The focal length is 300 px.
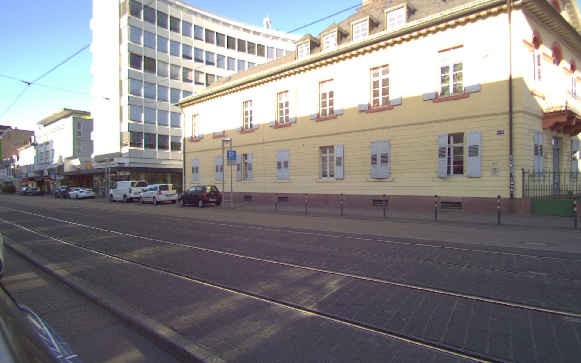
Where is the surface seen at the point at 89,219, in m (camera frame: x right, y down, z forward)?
(-8.43, 1.63, 12.94)

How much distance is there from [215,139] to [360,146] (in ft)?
44.2

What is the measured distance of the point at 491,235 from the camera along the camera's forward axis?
27.0 feet

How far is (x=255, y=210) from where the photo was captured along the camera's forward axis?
17.8m

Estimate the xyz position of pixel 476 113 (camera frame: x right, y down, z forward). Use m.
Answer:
(8.61, -2.95, 13.65)

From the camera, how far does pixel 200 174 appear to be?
89.0ft

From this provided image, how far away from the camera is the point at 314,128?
1930cm

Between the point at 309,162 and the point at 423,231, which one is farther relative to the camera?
the point at 309,162

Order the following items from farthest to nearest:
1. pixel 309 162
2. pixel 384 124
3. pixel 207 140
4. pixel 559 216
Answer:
pixel 207 140
pixel 309 162
pixel 384 124
pixel 559 216

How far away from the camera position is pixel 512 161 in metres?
12.8

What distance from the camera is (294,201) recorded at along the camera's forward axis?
2025 centimetres

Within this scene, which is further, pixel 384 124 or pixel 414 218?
pixel 384 124

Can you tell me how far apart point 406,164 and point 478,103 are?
4083 millimetres

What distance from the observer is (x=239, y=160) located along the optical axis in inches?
934

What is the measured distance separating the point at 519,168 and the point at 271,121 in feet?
47.4

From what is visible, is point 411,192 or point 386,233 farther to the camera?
point 411,192

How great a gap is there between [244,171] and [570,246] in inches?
775

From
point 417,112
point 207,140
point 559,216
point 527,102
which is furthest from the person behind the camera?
point 207,140

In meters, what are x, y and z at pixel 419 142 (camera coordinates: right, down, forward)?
(6.74, -1.84, 15.24)

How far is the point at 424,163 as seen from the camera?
1513 cm

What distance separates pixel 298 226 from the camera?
10.9 metres

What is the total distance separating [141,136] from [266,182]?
960 inches

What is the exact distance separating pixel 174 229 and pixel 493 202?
13.2 meters
